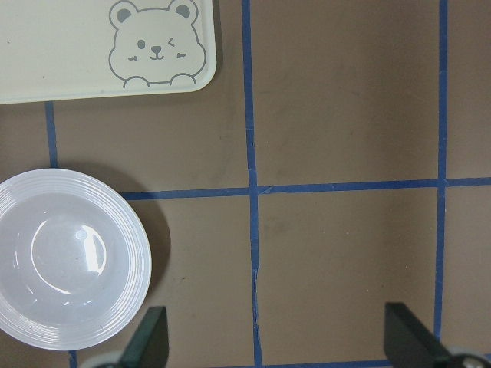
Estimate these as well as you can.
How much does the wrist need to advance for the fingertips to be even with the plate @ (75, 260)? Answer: Still 11.3 in.
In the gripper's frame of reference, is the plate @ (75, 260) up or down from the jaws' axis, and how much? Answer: You'd move 2.8 in down.
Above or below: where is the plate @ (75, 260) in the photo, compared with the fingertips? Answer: The plate @ (75, 260) appears above the fingertips in the photo.
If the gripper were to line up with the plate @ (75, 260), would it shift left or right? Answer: I'd say left.
